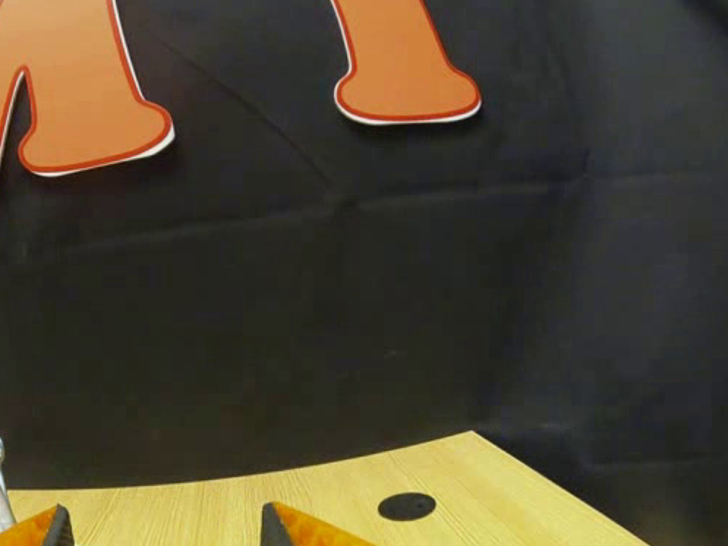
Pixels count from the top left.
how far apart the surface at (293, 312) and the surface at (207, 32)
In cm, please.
~33.5cm
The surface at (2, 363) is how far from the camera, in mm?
~389mm
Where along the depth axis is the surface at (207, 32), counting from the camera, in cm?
~40.0cm
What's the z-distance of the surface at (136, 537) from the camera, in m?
~0.333m
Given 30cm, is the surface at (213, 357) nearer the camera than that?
No
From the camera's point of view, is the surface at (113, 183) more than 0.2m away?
Yes
